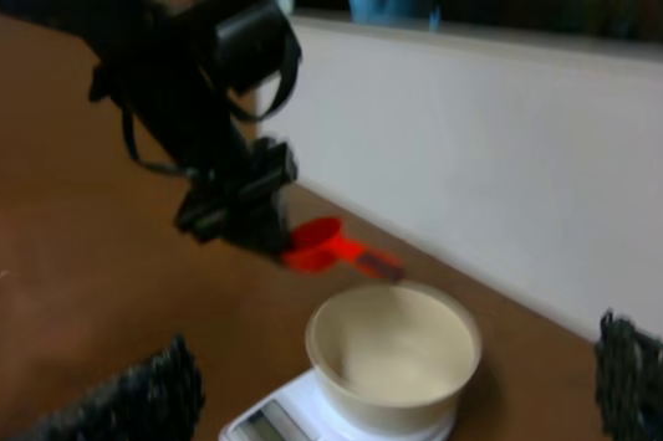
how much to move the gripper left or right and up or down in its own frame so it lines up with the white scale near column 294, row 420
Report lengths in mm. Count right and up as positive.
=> [-91, -270]
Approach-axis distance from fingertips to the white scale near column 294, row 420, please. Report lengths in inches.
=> 8.1
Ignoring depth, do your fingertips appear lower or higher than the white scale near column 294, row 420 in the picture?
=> higher
